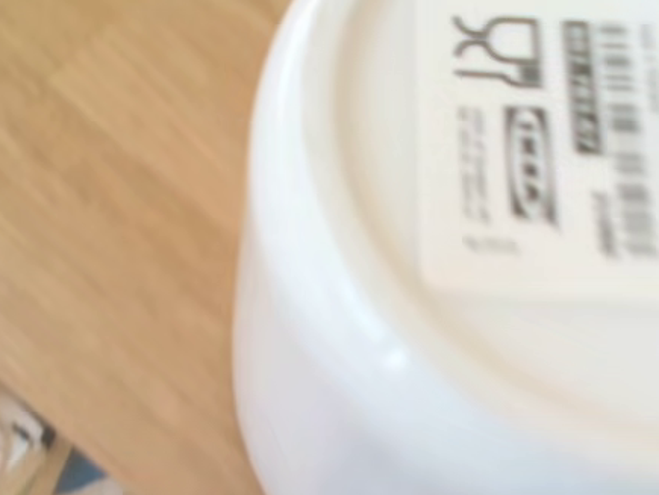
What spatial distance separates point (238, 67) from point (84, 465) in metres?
0.094

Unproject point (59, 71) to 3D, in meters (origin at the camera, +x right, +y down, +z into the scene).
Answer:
(-0.056, -0.036, 0.192)

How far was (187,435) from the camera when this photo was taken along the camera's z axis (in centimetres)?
16.4

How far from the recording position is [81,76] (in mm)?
192

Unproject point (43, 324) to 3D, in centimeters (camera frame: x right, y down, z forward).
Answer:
(-5.4, 1.5, 17.0)

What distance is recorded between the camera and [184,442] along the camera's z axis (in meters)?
0.164

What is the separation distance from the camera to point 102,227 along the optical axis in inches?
7.04

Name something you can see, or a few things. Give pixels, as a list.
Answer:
- base label (574, 140)

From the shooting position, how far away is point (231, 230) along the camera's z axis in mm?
181

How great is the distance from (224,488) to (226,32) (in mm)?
98

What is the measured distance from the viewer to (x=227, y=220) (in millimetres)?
182

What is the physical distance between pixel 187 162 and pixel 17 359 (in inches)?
2.01

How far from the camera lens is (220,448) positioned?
0.164 m

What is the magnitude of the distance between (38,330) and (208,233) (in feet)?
0.121

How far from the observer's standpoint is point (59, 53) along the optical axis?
0.637ft
